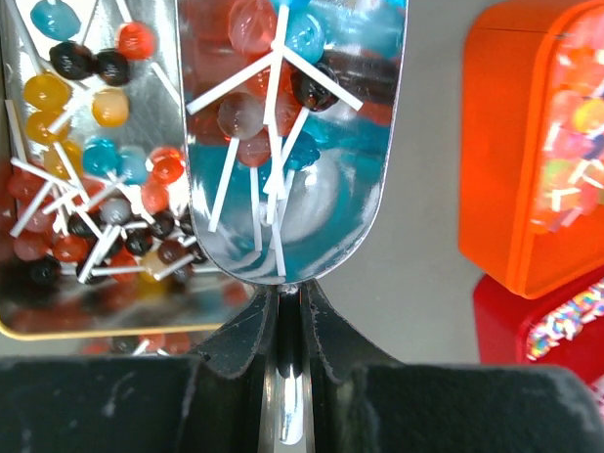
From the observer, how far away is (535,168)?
0.682ft

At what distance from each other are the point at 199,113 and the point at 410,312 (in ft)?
0.883

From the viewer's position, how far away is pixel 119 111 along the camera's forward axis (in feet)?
0.531

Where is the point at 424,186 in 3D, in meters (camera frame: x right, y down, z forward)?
(0.084, -0.027, 0.261)

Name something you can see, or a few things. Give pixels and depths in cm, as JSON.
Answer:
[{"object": "gold-rimmed tin", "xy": [87, 332], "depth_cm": 16.9}, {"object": "shiny metal scoop", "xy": [326, 224], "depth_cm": 12.4}]

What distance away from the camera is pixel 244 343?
3.27 inches

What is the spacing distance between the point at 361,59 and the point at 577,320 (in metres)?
0.443

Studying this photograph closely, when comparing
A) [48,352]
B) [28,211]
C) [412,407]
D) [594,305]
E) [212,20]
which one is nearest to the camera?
[412,407]

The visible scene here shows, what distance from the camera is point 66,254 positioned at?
0.176m

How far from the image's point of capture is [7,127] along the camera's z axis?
15.7cm

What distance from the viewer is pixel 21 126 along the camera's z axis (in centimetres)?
15.9

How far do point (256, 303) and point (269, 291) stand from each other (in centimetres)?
1.3

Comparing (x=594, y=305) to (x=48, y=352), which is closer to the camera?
(x=48, y=352)

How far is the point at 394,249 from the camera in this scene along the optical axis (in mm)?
279

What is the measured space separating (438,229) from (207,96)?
22.6 centimetres

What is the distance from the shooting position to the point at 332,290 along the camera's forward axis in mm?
275

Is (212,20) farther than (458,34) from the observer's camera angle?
No

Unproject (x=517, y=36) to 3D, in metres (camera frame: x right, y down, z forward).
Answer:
(0.107, -0.094, 0.189)
